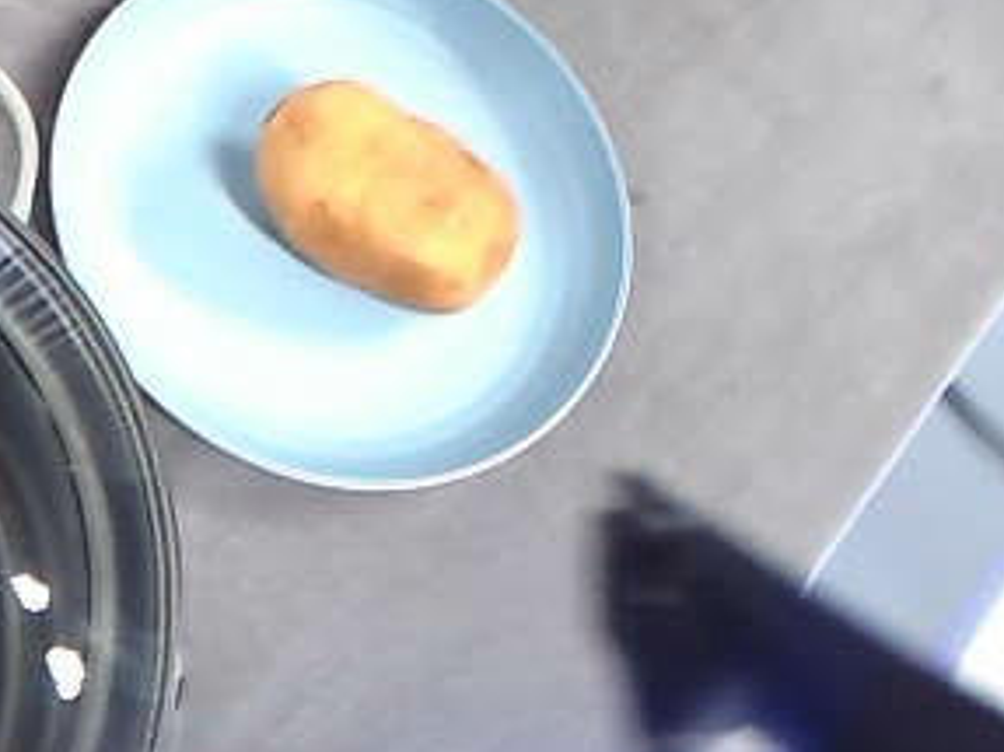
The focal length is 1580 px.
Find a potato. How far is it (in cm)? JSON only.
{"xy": [369, 187], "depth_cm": 49.9}
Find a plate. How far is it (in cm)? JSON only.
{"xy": [330, 382], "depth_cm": 52.0}
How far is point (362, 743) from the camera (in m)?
0.485
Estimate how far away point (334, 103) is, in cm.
50.8
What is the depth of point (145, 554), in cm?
36.0
